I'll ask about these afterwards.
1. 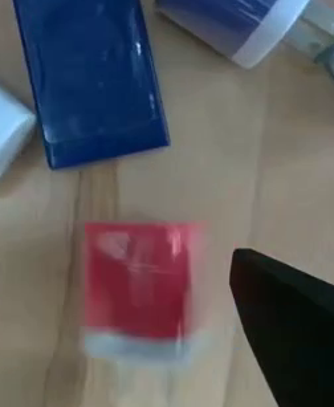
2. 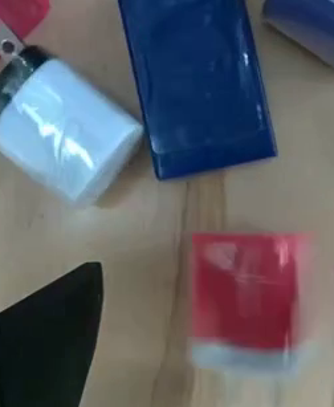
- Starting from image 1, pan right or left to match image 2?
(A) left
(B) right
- A
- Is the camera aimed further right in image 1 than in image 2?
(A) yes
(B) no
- A
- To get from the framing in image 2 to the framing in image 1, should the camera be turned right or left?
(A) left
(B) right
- B
